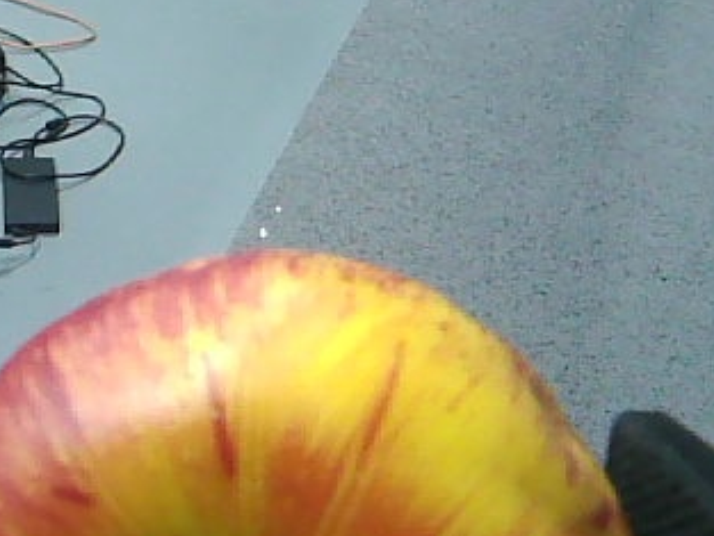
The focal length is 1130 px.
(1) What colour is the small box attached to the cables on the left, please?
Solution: The small box is dark grey or black.
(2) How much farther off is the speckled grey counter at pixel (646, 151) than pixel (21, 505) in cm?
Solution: 88.3 cm farther.
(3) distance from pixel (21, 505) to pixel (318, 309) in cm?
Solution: That's roughly 3.1 cm.
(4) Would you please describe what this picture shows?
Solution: A round fruit with red and yellow skin is seen close up above a surface that is part plain and part speckled grey, with some cables and a small box at the left.
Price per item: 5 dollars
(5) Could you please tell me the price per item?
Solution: 5 dollars.
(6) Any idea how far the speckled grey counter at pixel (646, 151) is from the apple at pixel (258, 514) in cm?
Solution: Around 92.7 cm, point to point.
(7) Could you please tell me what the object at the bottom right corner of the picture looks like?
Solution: It looks like a dark, rounded tip with ridges, probably a finger of the gripper.
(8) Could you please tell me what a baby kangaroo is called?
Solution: A baby kangaroo is called a joey.
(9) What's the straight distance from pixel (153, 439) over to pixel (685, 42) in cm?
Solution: ~113.1 cm
